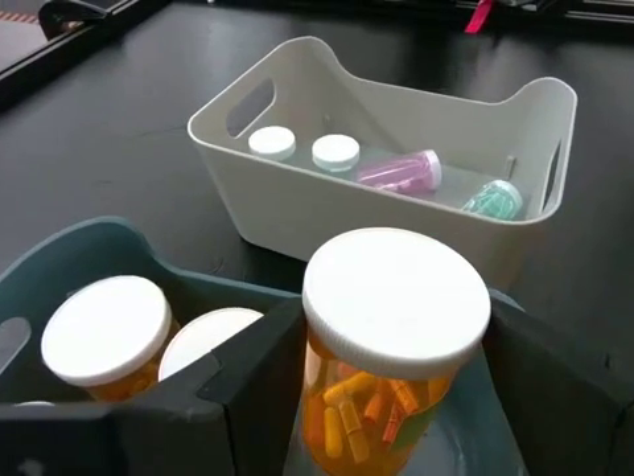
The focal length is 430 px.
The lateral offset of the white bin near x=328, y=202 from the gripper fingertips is 25 mm left.
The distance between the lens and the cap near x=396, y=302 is 96 mm.
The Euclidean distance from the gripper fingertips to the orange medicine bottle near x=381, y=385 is 23 mm.
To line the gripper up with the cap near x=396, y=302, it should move 1 mm left and 10 mm up.
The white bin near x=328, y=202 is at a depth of 210 mm.
